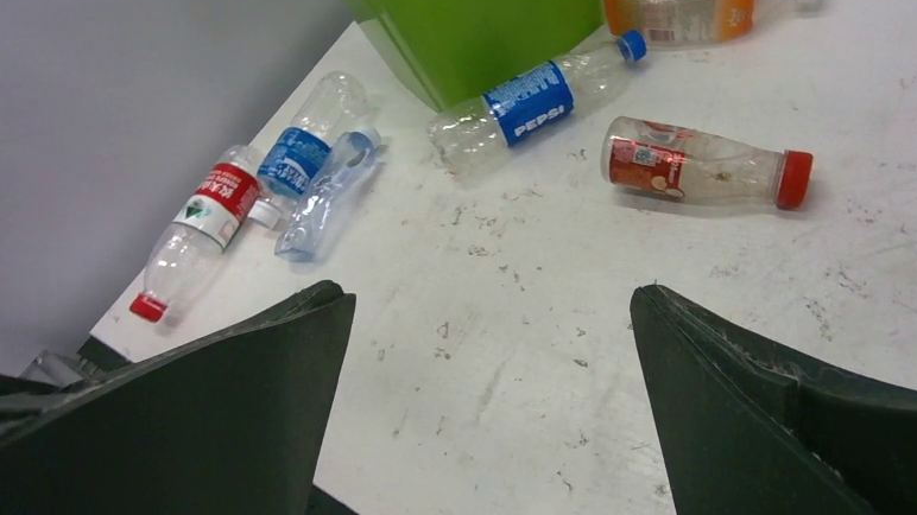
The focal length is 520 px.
The bottle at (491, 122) stays where it is. Does the red cap at (795, 177) need to be moved left or right to reach it?
Answer: Left
Quick check: is the hand left or right of the blue label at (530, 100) in the frame?
Answer: Left
Would moving the gripper ahead by 0.2 metres leave its fingertips short of the blue label?
Answer: Yes
